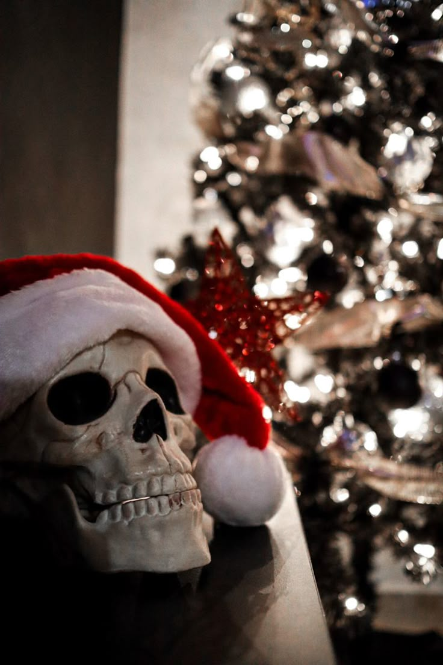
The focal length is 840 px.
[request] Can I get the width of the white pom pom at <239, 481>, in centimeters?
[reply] ~6.9 centimeters
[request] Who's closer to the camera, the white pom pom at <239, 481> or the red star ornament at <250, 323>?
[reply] the white pom pom
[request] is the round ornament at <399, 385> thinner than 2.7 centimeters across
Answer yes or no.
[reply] no
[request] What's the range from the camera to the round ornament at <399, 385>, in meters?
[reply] ~1.046 meters
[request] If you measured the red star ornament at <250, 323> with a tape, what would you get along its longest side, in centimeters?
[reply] ~18.7 centimeters
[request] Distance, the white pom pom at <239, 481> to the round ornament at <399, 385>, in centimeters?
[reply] ~44.4 centimeters
